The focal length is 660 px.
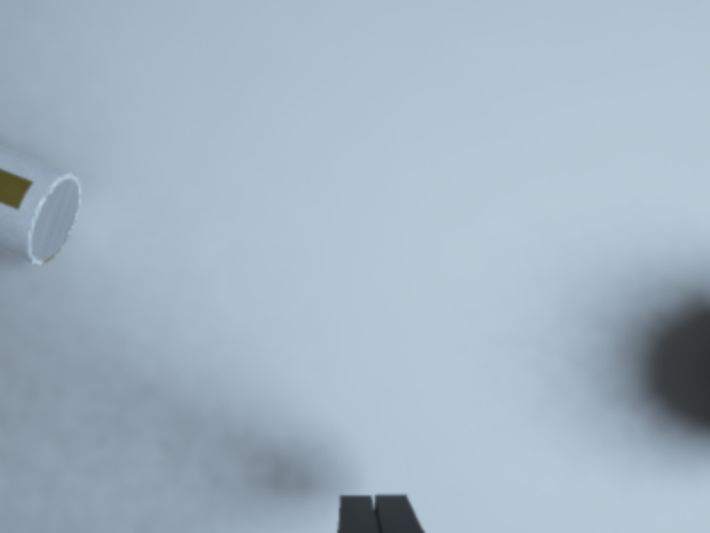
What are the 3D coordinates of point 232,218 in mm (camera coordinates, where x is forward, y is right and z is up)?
(153, -29, 11)

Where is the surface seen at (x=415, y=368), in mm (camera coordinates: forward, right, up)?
(156, 14, -24)

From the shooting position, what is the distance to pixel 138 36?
5.90 inches

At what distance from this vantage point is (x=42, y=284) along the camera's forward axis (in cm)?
15.3

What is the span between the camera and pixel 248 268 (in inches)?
6.05

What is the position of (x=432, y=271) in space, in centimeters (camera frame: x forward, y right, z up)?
(15.5, 1.8, -0.1)

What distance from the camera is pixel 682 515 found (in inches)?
6.29

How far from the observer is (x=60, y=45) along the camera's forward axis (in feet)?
0.491

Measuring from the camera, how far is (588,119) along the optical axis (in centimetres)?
15.4

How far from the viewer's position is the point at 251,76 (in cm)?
15.1

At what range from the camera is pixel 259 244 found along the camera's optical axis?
153mm

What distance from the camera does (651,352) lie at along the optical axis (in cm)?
15.7
